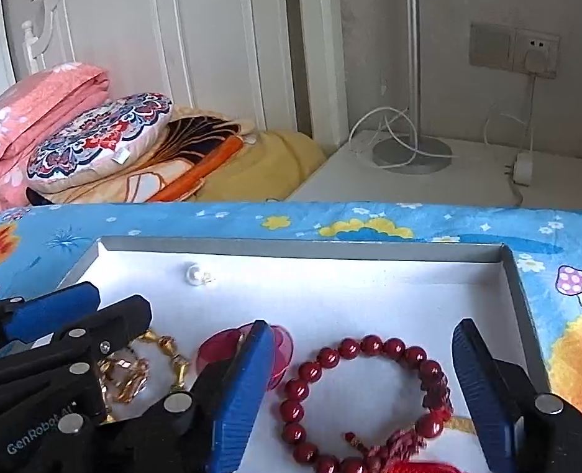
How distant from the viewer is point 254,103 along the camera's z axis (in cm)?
88.3

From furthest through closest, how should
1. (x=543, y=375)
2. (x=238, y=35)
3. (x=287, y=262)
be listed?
(x=238, y=35) → (x=287, y=262) → (x=543, y=375)

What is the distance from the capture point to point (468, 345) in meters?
0.094

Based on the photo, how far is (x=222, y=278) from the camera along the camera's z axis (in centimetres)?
24.4

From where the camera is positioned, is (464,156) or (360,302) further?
(464,156)

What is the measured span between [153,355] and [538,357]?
0.201m

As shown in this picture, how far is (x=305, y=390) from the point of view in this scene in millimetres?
172

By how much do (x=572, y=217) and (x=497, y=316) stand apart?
0.476ft

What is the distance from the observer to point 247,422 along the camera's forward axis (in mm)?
87

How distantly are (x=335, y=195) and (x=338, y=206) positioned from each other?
1.002 ft

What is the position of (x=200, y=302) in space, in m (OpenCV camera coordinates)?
(-0.058, 0.041, 0.234)

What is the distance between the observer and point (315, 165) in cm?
74.7

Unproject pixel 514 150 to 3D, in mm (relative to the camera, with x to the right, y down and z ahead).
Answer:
(431, -171, 643)

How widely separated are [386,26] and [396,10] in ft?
0.135

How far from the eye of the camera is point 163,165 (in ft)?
2.383

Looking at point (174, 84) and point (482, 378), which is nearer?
point (482, 378)

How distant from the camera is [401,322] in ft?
0.650
